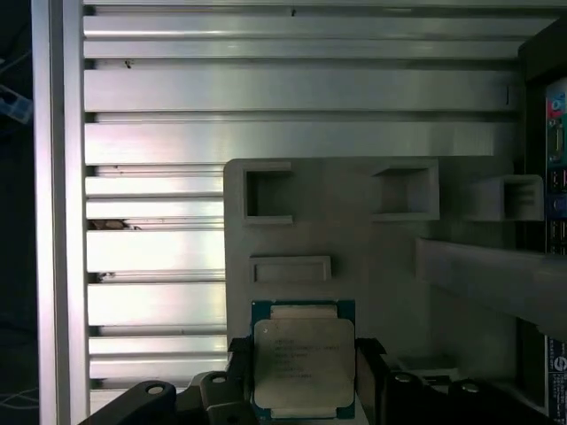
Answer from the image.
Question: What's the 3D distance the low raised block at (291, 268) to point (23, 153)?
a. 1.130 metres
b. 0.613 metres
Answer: a.

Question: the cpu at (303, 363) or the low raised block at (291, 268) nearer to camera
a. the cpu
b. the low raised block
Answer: a.

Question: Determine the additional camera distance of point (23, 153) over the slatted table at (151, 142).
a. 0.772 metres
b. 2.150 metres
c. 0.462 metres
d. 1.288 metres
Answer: a.

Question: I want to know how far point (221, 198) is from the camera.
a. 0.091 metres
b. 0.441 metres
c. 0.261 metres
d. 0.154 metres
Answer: c.

